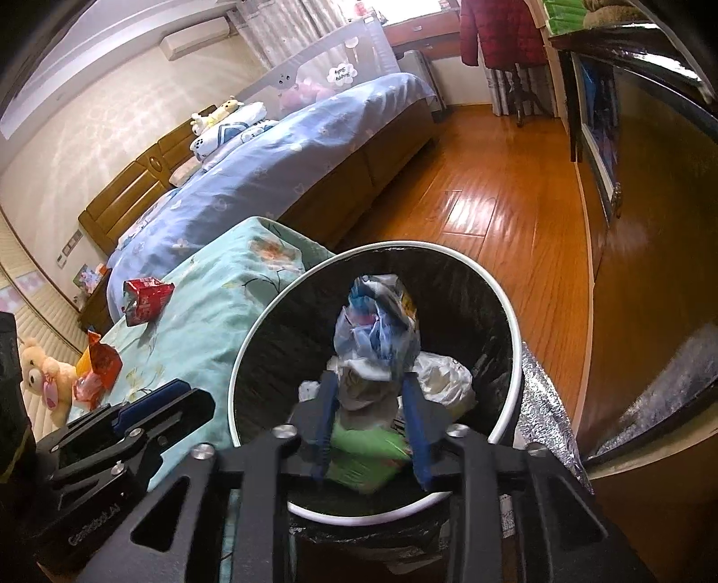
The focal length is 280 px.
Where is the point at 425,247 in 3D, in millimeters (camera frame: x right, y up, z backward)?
(42, 43, -187)

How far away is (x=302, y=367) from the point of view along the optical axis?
227 mm

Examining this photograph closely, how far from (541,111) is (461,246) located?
1.549 metres

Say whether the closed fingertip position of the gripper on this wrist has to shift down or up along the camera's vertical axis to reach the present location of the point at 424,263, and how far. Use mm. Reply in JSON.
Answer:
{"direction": "up", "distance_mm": 70}

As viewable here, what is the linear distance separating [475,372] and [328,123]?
0.905 m

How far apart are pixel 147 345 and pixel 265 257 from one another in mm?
187

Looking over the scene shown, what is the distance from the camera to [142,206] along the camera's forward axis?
5.283 feet

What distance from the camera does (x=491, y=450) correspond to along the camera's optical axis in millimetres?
67

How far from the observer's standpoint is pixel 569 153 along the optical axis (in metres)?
0.907

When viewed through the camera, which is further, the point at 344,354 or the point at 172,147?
the point at 172,147

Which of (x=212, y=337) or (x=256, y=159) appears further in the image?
(x=256, y=159)

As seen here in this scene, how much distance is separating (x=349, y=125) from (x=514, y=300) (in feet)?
2.571

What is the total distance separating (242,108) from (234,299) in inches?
69.93

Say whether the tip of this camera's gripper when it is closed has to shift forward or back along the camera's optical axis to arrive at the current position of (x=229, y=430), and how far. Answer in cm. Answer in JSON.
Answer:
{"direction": "forward", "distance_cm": 2.2}

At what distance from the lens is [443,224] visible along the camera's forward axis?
2.951 ft

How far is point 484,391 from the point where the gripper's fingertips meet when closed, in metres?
0.090

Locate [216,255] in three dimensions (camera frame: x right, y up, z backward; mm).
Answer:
(-175, 63, -291)

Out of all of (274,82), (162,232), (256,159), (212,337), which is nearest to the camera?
(212,337)

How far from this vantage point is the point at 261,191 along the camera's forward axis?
0.638m

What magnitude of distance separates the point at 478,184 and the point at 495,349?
1.052m

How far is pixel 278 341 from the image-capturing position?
217mm

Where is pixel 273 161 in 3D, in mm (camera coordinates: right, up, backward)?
(-248, 402, -645)

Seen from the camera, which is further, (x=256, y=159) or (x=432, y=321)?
(x=256, y=159)

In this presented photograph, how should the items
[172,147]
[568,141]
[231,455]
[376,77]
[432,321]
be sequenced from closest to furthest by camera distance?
[231,455], [432,321], [568,141], [376,77], [172,147]

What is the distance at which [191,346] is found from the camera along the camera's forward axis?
0.672 ft

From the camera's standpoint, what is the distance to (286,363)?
0.217 m

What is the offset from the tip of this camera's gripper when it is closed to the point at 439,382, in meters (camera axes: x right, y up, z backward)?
(0.057, -0.020, -0.073)
